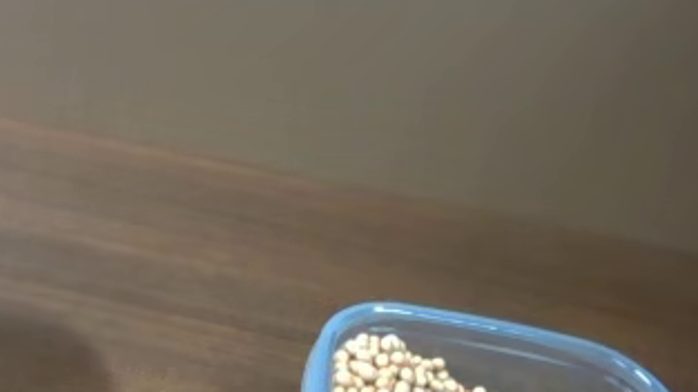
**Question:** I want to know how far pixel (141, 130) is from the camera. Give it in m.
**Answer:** Roughly 0.626 m from the viewpoint.

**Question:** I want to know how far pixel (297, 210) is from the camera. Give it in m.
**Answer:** Roughly 0.574 m from the viewpoint.

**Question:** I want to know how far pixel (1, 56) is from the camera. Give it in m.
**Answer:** Roughly 0.602 m from the viewpoint.

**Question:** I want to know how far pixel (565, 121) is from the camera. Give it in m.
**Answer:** Roughly 0.612 m from the viewpoint.

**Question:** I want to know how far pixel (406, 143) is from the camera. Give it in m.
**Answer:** Roughly 0.625 m from the viewpoint.

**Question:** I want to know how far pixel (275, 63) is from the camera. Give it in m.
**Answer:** Roughly 0.599 m from the viewpoint.

